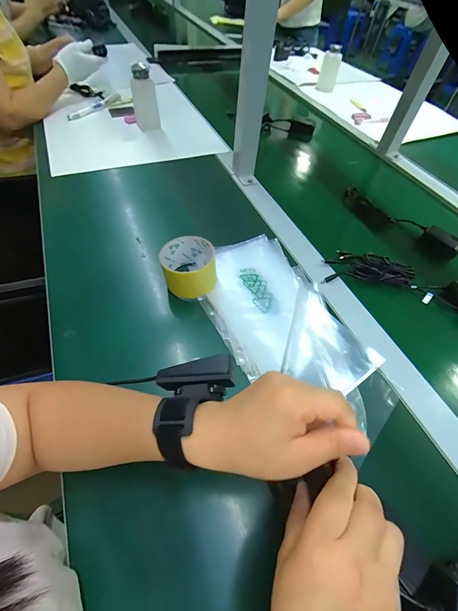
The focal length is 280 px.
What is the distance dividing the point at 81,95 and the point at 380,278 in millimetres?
975

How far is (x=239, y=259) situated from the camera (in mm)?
489

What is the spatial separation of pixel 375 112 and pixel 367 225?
83.4 cm

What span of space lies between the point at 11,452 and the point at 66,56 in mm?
946

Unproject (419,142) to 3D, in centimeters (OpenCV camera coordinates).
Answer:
(59.9, -51.0, 89.2)

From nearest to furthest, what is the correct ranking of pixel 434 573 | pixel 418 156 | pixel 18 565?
1. pixel 18 565
2. pixel 434 573
3. pixel 418 156

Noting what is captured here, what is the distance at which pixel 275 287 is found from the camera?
0.460m

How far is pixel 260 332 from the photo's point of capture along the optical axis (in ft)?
1.335

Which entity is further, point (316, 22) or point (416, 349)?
point (316, 22)

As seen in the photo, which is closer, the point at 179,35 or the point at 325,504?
the point at 325,504

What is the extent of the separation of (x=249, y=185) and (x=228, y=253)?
0.234 meters

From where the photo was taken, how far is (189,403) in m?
0.225

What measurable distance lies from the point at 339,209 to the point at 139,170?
0.662 metres

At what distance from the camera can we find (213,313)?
0.416 meters

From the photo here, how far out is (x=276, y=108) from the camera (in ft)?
4.846

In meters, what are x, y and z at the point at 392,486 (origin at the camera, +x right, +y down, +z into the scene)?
(0.213, 0.235, 0.370)

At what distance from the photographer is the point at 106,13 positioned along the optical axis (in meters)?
1.447

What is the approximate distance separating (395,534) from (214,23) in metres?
2.331

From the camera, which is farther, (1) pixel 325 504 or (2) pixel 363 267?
(2) pixel 363 267

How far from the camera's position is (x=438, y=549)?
313 millimetres

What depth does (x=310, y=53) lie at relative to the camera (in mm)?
1366

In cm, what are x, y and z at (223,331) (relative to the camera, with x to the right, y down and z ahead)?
(-0.8, 3.7, 39.7)

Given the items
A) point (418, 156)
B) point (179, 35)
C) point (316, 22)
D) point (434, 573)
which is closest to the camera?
point (434, 573)
